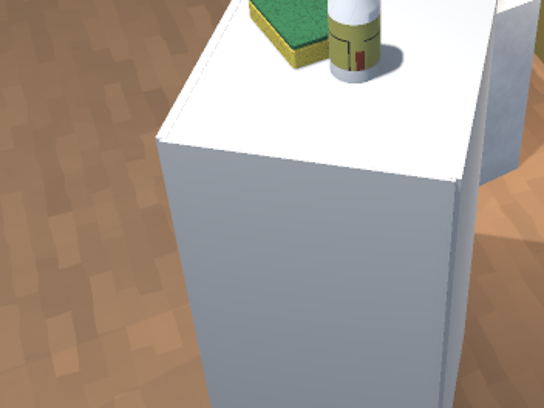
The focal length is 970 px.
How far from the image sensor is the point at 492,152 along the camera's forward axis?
163.9 cm

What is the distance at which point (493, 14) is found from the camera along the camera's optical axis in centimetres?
99.0

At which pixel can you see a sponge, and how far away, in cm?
[292, 20], 94.9 cm

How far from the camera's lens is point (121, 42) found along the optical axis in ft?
6.747

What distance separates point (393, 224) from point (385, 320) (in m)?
0.141

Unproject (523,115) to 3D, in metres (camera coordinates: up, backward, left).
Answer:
(0.152, -1.617, -0.427)

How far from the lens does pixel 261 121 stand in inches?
35.04

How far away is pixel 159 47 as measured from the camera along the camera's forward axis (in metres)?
2.037

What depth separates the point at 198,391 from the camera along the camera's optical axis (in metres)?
1.435

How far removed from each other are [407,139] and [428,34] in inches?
6.43

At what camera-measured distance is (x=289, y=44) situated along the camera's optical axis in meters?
0.924

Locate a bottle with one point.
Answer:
[354, 23]

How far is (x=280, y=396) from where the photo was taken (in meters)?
1.122

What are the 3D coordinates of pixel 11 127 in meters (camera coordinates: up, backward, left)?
(0.143, -1.885, 0.476)
